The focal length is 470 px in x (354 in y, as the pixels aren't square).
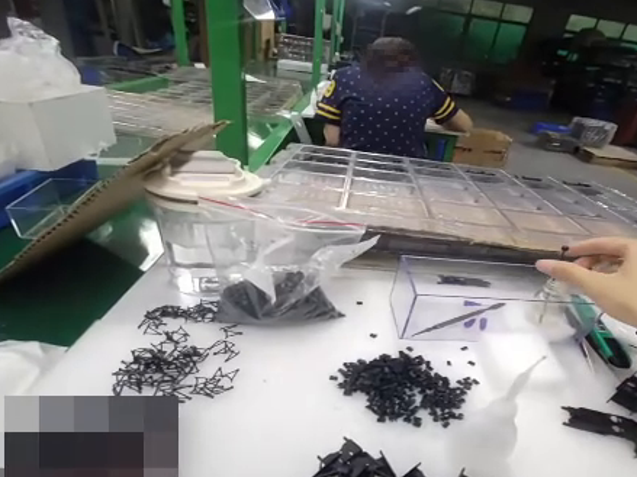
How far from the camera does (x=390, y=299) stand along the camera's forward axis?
427 mm

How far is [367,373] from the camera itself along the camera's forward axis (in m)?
0.317

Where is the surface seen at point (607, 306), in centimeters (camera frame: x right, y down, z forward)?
(18.7, 5.7, 26.8)

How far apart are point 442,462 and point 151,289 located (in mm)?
325

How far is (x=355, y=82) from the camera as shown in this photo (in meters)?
1.388

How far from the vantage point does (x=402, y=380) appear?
12.39 inches

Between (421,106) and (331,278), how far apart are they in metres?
1.114

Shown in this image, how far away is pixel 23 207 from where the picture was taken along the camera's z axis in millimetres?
635

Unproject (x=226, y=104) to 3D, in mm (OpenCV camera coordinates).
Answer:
(-121, -252, 728)

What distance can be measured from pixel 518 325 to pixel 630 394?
111mm

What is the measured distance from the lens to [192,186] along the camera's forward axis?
1.253ft

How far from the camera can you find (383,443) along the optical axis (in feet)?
0.875

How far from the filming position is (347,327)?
0.383 meters

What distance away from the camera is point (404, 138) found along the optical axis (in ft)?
4.481

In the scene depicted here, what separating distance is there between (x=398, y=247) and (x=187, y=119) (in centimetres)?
89.0

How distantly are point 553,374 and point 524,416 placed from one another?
5.5cm

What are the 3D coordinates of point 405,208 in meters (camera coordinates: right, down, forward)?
(0.101, -0.045, 0.520)
